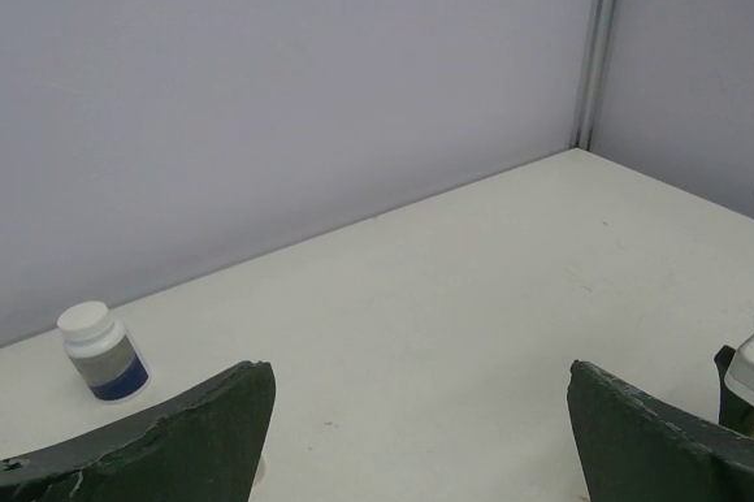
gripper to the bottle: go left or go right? left
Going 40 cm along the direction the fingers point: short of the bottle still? no
